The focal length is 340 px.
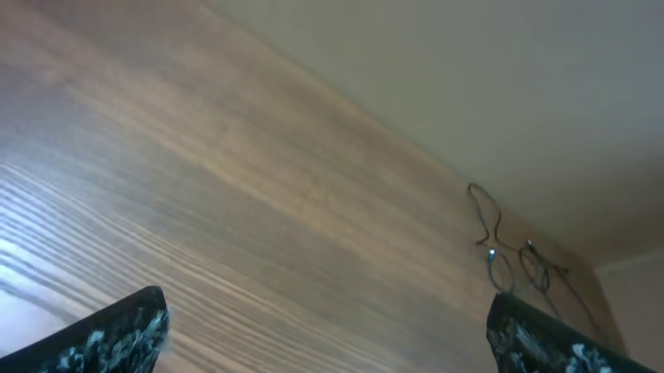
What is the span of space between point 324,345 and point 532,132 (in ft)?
2.17

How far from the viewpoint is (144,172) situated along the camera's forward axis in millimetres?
433

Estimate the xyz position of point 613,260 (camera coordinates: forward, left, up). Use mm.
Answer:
(988, -834, -217)

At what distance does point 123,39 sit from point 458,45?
23.62 inches

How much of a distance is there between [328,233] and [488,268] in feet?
1.30

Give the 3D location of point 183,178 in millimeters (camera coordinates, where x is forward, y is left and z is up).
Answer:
(457, 204, 12)

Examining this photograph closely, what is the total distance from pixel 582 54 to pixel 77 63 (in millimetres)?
853

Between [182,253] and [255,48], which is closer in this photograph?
[182,253]

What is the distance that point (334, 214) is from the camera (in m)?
0.57

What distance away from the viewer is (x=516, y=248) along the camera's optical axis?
0.83 m

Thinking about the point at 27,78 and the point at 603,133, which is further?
the point at 603,133

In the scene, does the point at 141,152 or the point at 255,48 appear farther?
the point at 255,48

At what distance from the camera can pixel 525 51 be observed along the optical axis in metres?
0.65

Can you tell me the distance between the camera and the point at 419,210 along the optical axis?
0.70m

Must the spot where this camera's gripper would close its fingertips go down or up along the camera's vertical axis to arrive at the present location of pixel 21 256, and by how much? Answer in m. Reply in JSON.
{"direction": "down", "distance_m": 0.033}

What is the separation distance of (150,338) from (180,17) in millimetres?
696

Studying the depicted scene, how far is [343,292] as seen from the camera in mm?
496

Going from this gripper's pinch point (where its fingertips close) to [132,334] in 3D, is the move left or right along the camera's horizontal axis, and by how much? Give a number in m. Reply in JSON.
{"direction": "left", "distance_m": 0.046}

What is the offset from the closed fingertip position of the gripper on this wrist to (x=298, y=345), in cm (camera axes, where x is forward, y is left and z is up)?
(32.3, 4.2, -16.4)

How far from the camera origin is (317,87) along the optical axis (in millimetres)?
746

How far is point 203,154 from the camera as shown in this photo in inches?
19.51

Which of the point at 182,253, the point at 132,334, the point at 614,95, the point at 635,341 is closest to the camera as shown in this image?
the point at 132,334

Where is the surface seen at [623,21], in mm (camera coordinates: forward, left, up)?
(587, -511, 293)

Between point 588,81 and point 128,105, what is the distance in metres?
0.83

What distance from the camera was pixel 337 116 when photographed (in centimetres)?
72.8

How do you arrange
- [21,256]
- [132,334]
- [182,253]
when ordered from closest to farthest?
[132,334] → [21,256] → [182,253]

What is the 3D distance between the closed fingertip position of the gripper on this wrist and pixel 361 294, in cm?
43.7
